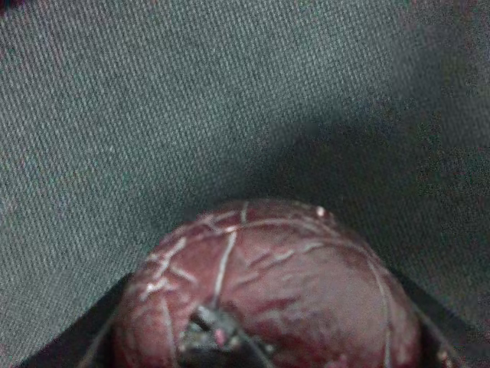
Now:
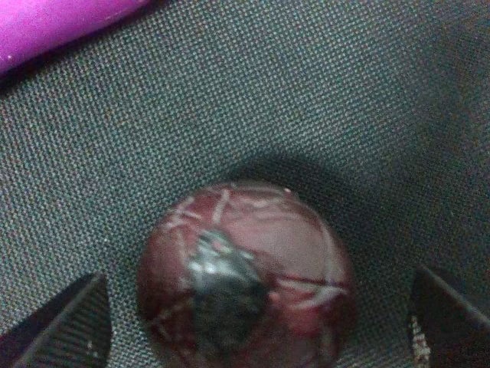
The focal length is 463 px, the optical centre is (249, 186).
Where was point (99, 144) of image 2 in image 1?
[104, 59]
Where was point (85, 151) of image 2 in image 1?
[91, 65]
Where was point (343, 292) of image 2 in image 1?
moved
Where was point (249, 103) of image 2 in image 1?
[248, 27]
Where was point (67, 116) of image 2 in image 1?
[74, 30]
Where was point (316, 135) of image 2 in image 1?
[310, 61]
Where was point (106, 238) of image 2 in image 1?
[111, 148]
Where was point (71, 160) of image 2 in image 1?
[78, 73]
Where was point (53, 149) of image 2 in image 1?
[61, 61]
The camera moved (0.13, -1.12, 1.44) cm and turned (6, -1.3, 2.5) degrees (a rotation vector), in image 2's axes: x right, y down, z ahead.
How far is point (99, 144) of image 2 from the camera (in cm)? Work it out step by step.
In image 1: (104, 59)
Lens distortion: small
Without the rotation = (104, 59) rotated by (-6, 1.3, -2.5) degrees = (114, 116)
Parallax in y = 116 − 144 = -28 px
Pixels from centre = 116 − 186 = -70 px
Depth = (focal length × move down − pixels from centre × move ahead) / parallax = (463 × (-1.12) − (-70) × 1.44) / (-28) = (-518.56 − (-100.8)) / (-28) = -417.76 / (-28) = 14.9 cm
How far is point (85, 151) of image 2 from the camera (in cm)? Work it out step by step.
In image 1: (91, 65)
Lens distortion: small
Without the rotation = (91, 65) rotated by (-6, 1.3, -2.5) degrees = (102, 123)
Parallax in y = 123 − 151 = -28 px
Pixels from centre = 123 − 186 = -63 px
Depth = (focal length × move down − pixels from centre × move ahead) / parallax = (463 × (-1.12) − (-63) × 1.44) / (-28) = (-518.56 − (-90.72)) / (-28) = -427.84 / (-28) = 15.3 cm
